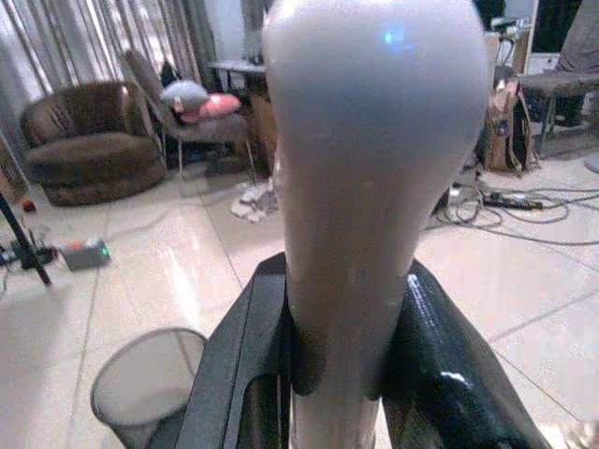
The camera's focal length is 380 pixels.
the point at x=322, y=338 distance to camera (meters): 0.06
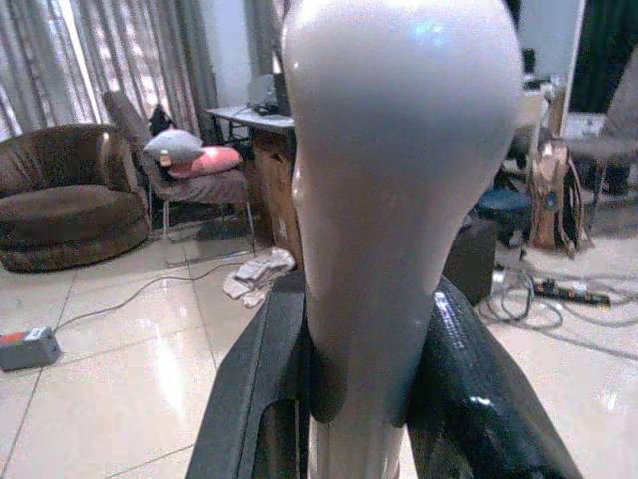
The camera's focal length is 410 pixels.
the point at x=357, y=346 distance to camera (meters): 0.06
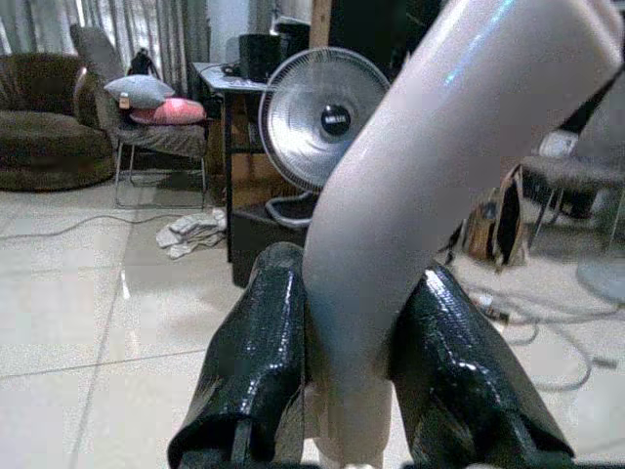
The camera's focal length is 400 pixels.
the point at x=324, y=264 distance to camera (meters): 0.07
